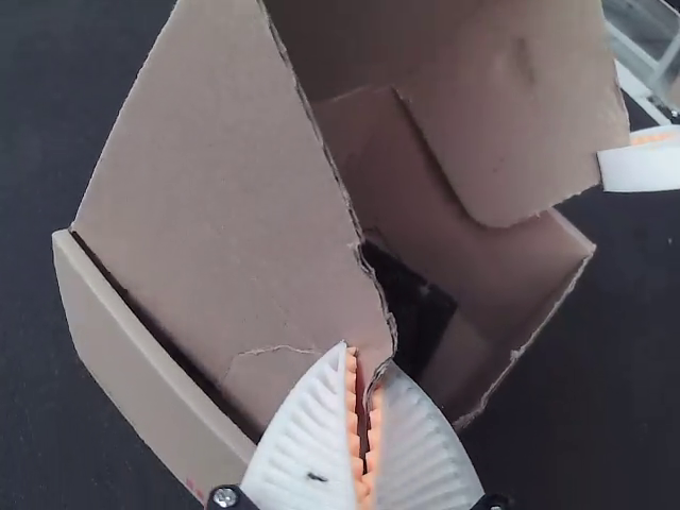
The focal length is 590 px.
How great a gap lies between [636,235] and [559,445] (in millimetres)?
218

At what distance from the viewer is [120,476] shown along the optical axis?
197 millimetres

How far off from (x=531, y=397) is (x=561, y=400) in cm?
2.0

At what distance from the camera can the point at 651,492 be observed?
27.7cm

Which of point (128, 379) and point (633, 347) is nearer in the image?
point (128, 379)

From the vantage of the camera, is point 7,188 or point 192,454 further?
point 7,188

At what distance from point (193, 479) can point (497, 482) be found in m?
0.142

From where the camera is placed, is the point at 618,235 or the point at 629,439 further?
the point at 618,235

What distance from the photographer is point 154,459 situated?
208 millimetres

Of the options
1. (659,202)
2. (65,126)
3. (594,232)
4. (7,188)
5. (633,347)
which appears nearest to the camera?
(7,188)

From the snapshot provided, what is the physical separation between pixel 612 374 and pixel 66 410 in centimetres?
29.8

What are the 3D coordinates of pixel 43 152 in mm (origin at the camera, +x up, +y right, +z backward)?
(64, -183, -279)

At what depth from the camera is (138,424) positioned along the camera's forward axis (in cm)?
20.4

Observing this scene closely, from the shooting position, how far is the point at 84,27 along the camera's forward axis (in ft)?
1.184

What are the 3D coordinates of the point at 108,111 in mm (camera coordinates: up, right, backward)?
(94, -157, -315)

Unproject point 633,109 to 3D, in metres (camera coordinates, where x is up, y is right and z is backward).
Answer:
(0.172, 0.295, -0.566)

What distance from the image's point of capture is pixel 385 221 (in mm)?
287

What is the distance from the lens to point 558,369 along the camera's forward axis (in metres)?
0.312

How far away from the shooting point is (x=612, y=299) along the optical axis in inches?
14.35

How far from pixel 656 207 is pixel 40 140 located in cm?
48.1

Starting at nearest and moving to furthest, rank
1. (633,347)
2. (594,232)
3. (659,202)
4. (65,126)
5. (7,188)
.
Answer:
(7,188) < (65,126) < (633,347) < (594,232) < (659,202)

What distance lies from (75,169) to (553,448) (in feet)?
0.967

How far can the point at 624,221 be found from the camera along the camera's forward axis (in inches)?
16.83
